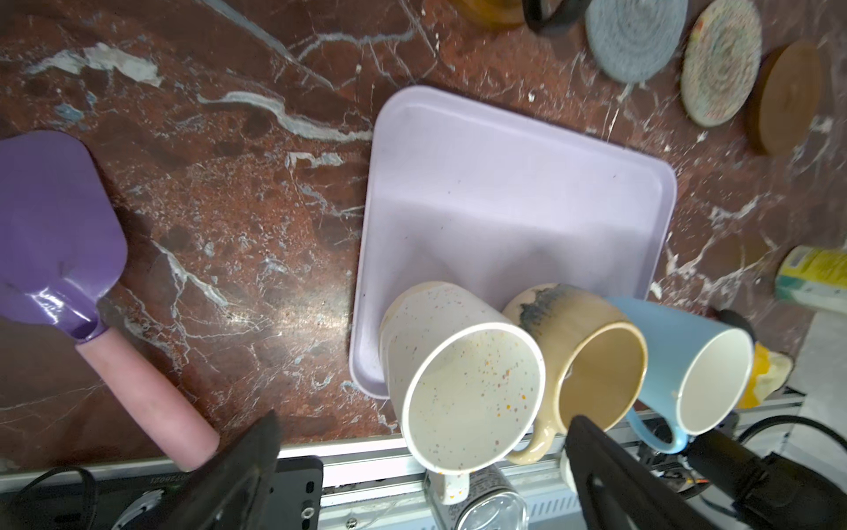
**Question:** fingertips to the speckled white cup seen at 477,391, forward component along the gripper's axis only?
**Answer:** 3.5 inches

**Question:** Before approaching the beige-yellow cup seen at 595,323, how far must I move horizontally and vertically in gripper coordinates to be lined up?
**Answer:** Right by 4.6 inches, then down by 1.3 inches

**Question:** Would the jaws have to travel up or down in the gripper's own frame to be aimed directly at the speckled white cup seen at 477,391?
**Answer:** Down

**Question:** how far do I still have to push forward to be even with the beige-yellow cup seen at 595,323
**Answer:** 3.8 inches

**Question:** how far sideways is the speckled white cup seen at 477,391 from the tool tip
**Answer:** Right by 1.6 inches

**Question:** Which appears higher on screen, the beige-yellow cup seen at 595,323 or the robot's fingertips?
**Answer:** The beige-yellow cup seen at 595,323

